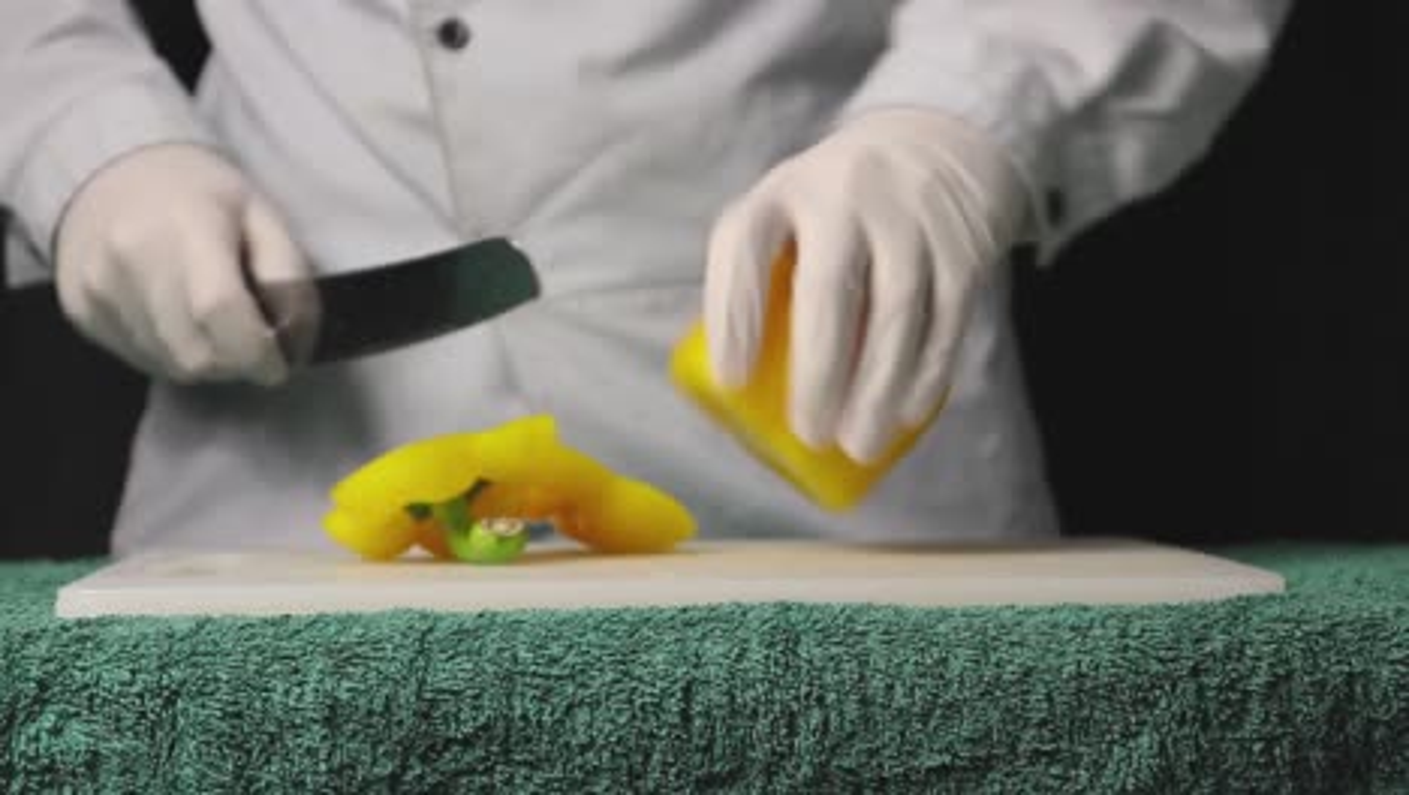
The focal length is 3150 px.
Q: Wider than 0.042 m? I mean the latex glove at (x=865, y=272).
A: yep
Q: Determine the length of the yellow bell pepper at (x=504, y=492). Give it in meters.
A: about 0.14 m
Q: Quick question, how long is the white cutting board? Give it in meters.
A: about 0.43 m
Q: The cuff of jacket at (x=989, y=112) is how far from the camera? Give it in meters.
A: about 1.32 m
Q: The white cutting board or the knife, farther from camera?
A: the knife
